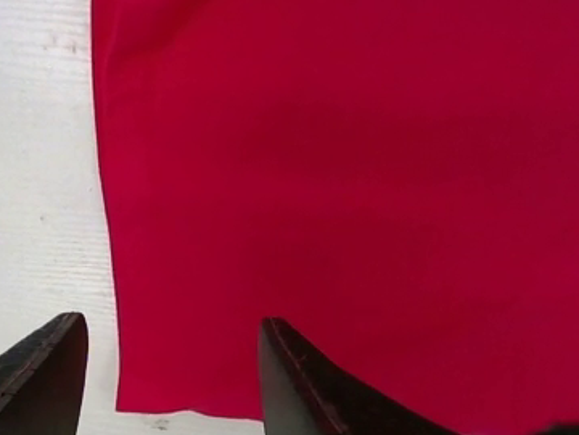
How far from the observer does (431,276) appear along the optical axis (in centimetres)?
29.8

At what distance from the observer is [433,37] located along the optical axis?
0.278 meters

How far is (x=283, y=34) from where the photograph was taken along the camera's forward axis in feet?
0.903

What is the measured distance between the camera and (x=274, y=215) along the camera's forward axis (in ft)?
0.956

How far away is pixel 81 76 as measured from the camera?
0.924ft

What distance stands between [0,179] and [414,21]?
7.90 inches

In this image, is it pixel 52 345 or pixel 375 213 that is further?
pixel 375 213

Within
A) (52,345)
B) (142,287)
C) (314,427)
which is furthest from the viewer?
(142,287)

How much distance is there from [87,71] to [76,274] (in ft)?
0.320

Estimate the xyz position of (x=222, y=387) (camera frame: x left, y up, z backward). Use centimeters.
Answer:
(3.3, -8.4, -30.7)

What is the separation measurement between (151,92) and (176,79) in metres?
0.012

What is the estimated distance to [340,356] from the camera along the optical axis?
30.6 cm

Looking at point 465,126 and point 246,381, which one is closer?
point 465,126

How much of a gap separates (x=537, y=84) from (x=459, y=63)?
3.4 centimetres

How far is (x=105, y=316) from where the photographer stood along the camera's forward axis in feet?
0.995

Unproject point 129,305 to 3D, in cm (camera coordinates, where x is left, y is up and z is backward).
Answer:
(7.8, -4.3, -29.9)

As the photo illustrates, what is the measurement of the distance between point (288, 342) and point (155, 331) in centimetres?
19.3

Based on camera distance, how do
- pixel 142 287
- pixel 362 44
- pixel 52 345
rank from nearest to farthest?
pixel 52 345
pixel 362 44
pixel 142 287

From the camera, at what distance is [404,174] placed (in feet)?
0.949

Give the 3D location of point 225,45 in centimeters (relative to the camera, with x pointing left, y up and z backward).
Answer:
(2.8, 7.4, -27.5)

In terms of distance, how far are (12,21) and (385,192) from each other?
18.6 centimetres

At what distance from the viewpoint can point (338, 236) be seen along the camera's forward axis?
0.294 metres

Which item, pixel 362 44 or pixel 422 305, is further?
pixel 422 305
